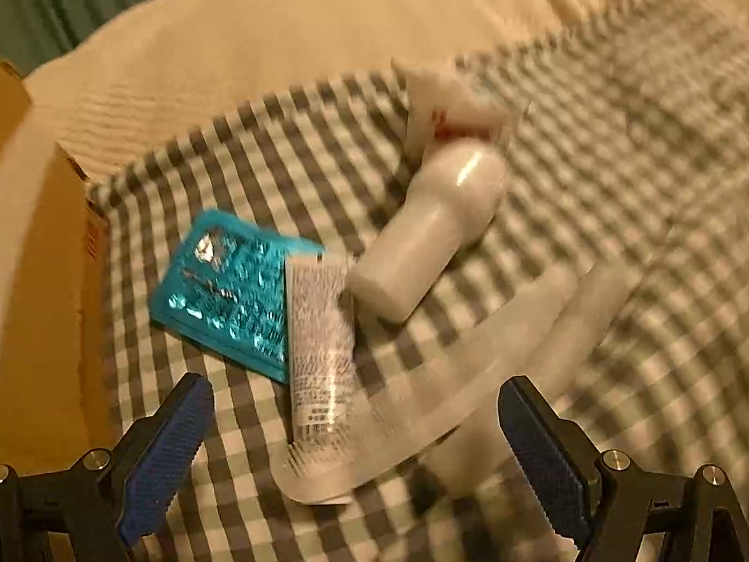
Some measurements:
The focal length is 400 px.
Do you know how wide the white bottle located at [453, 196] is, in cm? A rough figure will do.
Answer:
3cm
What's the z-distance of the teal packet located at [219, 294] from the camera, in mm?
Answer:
161mm
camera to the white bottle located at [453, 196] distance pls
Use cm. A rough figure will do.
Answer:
15cm
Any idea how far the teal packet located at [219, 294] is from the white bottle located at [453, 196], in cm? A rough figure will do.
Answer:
11cm
